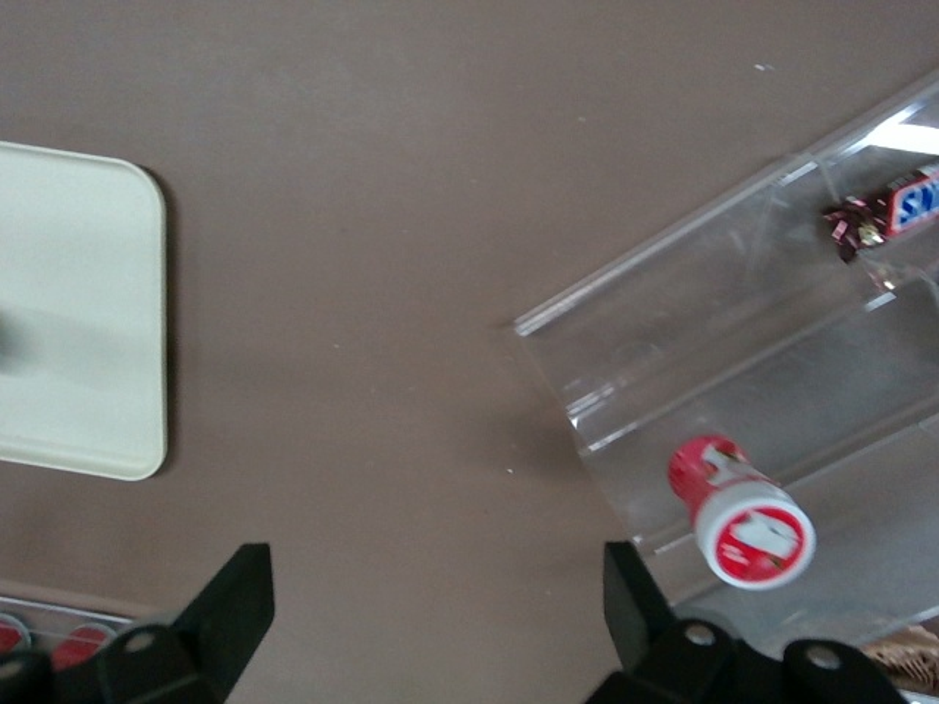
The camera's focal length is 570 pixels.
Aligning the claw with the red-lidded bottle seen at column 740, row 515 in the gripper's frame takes 14 centimetres to the right and 4 centimetres down.
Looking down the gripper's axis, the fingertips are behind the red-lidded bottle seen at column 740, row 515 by 12 centimetres.
